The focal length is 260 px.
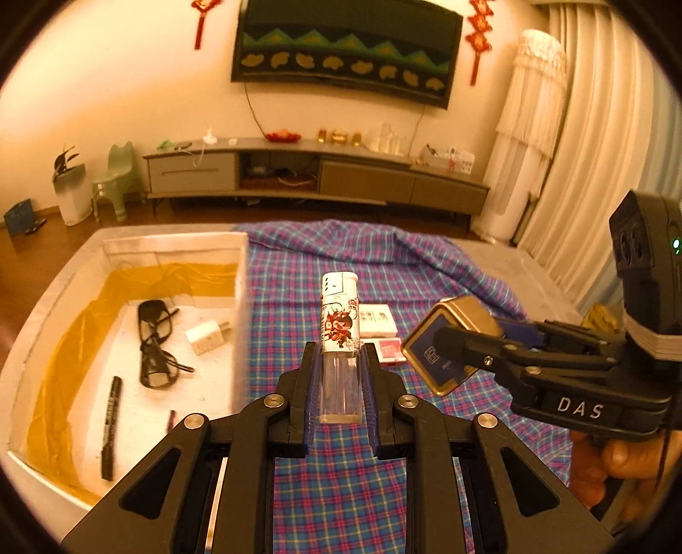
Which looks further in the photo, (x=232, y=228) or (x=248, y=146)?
(x=248, y=146)

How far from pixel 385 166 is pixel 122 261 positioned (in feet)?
4.659

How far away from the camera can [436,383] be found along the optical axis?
14.4 centimetres

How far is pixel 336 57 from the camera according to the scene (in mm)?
1124

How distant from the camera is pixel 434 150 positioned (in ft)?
5.283

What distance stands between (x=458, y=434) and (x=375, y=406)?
0.028m

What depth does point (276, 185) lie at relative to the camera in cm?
145.3

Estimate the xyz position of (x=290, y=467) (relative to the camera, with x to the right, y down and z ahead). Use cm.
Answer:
(-4.5, 17.7, 20.4)

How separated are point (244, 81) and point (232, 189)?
699 mm

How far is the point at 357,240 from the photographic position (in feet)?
1.661

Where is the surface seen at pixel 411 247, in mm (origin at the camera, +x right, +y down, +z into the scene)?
(137, -63, 467)

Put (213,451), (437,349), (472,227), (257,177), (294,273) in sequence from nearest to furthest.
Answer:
(213,451) < (437,349) < (294,273) < (257,177) < (472,227)

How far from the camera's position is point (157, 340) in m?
0.261

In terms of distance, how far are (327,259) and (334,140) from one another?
1378 mm

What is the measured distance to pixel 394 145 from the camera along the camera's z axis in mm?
1491

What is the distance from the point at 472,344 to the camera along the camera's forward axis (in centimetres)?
12.2

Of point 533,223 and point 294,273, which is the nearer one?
point 294,273

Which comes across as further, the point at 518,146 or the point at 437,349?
the point at 518,146

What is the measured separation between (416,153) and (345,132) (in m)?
0.534

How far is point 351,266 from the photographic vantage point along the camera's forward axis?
1.542 feet

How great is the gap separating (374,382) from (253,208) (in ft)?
5.558

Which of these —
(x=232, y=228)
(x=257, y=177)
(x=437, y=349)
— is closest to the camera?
(x=437, y=349)

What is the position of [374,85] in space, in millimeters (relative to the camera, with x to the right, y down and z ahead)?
(226, -1203, 1263)
